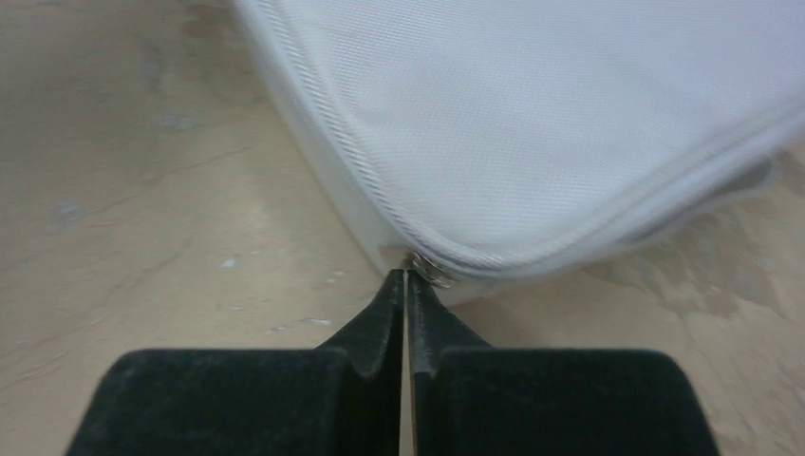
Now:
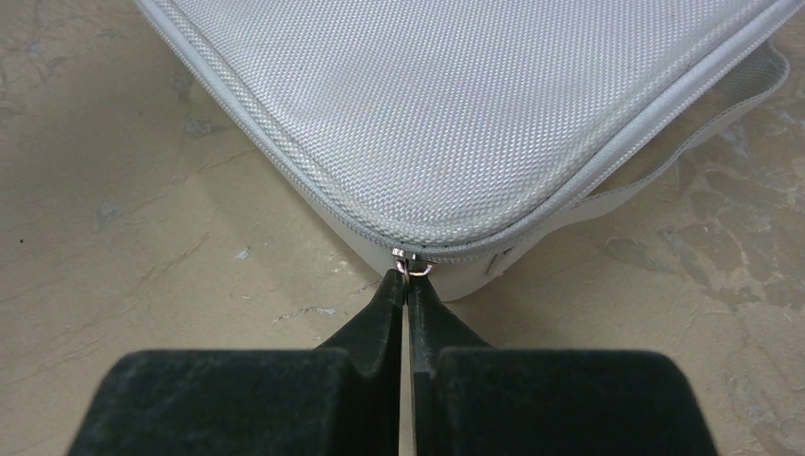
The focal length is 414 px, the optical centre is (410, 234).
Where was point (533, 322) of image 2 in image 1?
[520, 331]
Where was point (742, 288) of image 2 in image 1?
[690, 300]
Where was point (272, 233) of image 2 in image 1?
[262, 241]
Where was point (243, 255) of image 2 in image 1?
[230, 263]
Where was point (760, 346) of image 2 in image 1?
[702, 350]
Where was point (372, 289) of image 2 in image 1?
[368, 300]
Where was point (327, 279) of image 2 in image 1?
[321, 290]
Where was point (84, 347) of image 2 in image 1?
[46, 364]
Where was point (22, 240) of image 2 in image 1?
out of view
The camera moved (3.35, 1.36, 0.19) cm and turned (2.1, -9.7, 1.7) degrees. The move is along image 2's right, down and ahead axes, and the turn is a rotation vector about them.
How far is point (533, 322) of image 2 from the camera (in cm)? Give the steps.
Same point in image 1: (520, 331)
Lens distortion: small
Corrected for the turn = (520, 331) rotated by (-2.1, 9.7, -1.7) degrees = (604, 349)
Shift in x = 604 - 533 = 71 px
Pixels from centre = 604 - 410 = 194 px
Depth = (focal length * move right - pixels from centre * move ahead) / shift = (414 * 3.35 - 194 * 0.19) / 71 = (1386.9 - 36.86) / 71 = 1350.04 / 71 = 19.0 cm
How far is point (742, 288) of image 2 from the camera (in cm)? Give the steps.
Same point in image 1: (690, 300)
Lens distortion: small
Corrected for the turn = (690, 300) rotated by (-2.1, 9.7, -1.7) degrees = (812, 316)
Shift in x = 812 - 742 = 70 px
Pixels from centre = 812 - 410 = 402 px
Depth = (focal length * move right - pixels from centre * move ahead) / shift = (414 * 3.35 - 402 * 0.19) / 70 = (1386.9 - 76.38) / 70 = 1310.52 / 70 = 18.7 cm
